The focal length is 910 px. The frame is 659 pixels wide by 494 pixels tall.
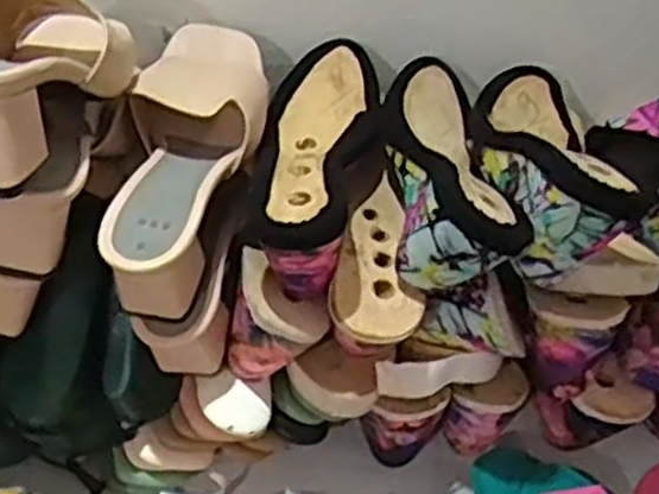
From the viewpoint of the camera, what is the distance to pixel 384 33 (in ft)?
2.341

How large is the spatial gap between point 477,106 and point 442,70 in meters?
0.041

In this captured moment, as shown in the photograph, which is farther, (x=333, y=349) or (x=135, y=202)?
(x=333, y=349)

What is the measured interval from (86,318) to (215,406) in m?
0.103

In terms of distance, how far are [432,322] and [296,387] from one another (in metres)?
0.105

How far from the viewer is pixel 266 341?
1.879 feet

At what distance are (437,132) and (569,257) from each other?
167 millimetres

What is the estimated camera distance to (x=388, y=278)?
1.926 ft

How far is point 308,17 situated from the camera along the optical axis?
67.9 centimetres

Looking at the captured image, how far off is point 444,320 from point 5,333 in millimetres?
282

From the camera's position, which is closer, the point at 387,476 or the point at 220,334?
the point at 220,334

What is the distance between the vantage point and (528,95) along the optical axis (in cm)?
68.5

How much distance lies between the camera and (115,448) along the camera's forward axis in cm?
64.7

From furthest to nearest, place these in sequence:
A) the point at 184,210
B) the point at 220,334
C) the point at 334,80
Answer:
the point at 334,80, the point at 220,334, the point at 184,210

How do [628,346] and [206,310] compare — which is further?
[628,346]

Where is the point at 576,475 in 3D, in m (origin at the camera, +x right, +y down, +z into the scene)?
(0.176, 0.163, 0.657)

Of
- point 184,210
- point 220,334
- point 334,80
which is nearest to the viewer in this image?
point 184,210

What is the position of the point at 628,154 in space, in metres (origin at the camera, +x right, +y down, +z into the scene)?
(0.221, -0.068, 0.685)

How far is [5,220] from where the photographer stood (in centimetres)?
49.8

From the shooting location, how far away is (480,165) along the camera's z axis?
63.8 centimetres

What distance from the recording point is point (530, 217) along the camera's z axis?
0.548 meters

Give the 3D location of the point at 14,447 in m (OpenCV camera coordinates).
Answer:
(-0.222, 0.141, 0.633)

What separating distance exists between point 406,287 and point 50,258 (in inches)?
8.69
